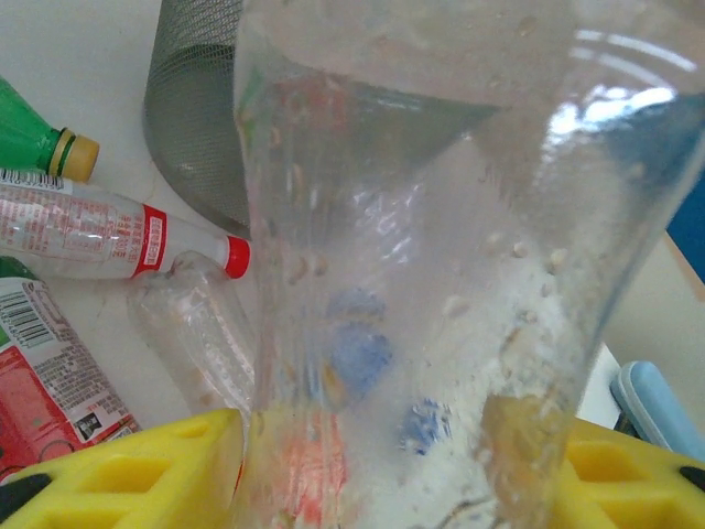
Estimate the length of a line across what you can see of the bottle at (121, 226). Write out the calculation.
Actual size ≈ 4.8 cm
Endpoints: (113, 278), (127, 198)
Size in the image = sqrt((127 - 113)^2 + (278 - 198)^2) = 81 px
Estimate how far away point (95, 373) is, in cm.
20.5
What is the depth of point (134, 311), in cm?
27.4
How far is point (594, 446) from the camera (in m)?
0.070
